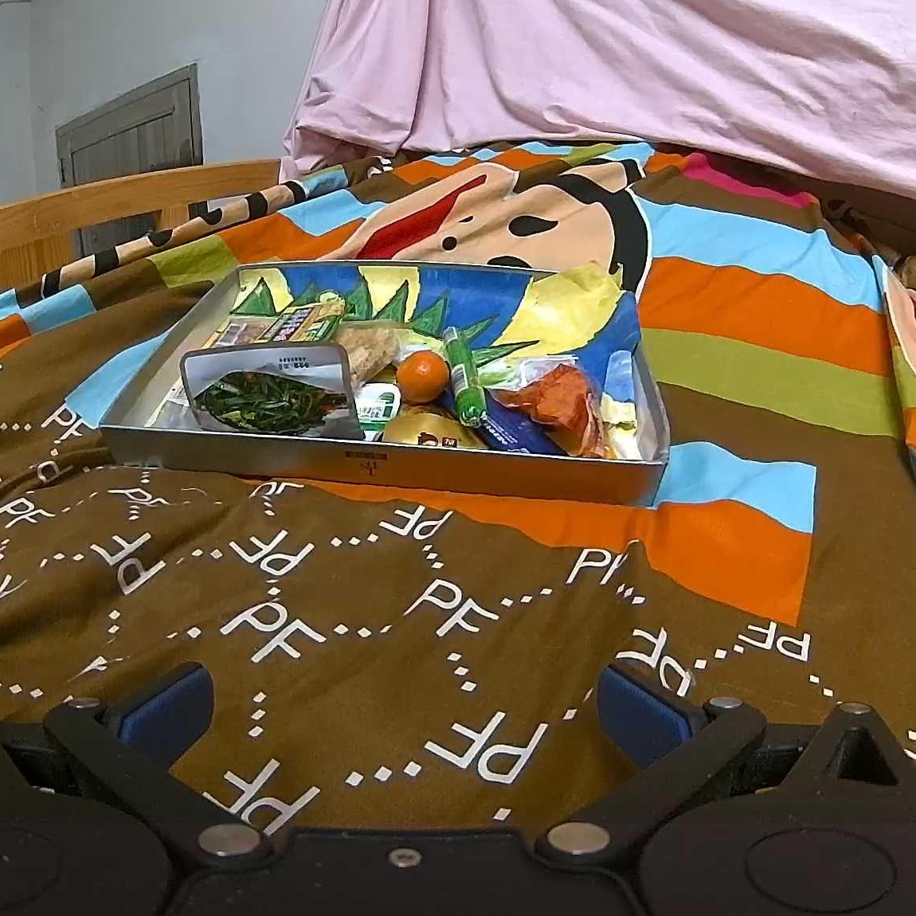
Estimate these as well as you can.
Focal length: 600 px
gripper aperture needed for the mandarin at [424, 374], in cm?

3.3 cm

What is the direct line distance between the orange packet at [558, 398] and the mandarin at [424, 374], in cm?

8.5 cm

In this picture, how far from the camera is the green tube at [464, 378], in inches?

14.3 in

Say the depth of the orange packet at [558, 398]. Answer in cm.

35.4 cm

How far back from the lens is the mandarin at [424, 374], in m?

0.367 m

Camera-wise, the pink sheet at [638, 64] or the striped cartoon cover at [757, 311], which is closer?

The striped cartoon cover

